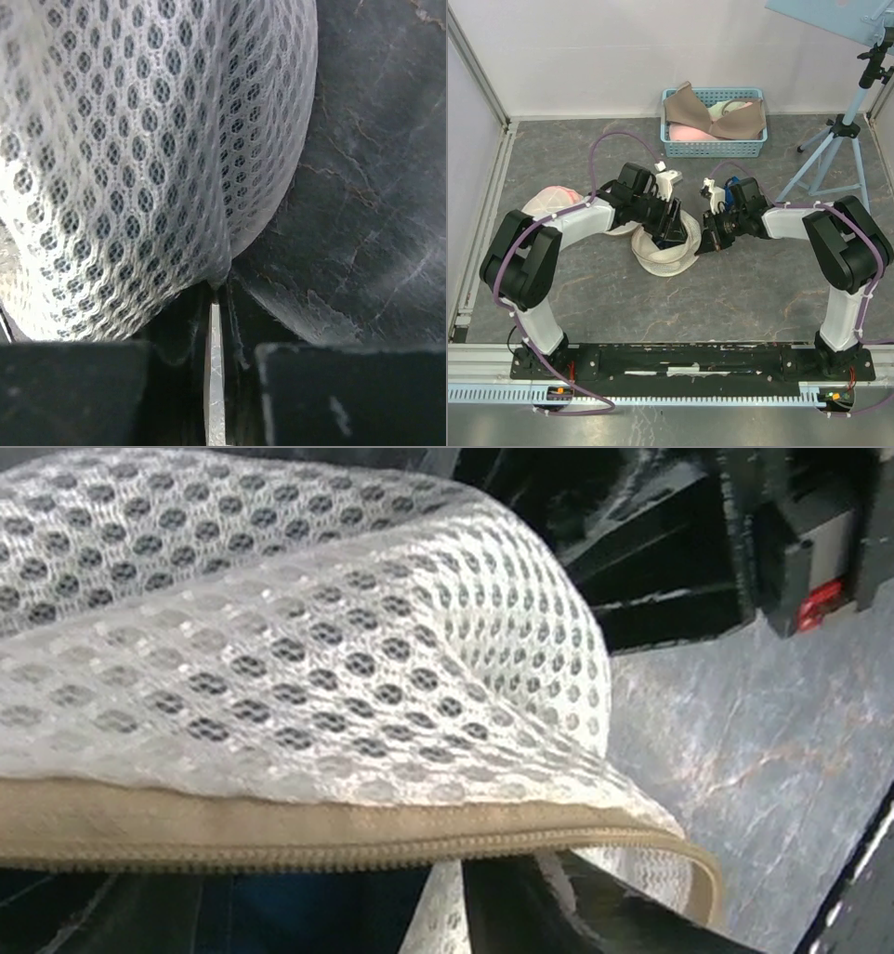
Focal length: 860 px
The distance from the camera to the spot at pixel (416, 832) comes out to ten centimetres.
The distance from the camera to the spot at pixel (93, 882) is nine centimetres.
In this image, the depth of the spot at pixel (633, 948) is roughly eight centimetres.
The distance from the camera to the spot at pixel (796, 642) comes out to thirty-two centimetres.
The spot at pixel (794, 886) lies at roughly thirty-four centimetres from the camera.
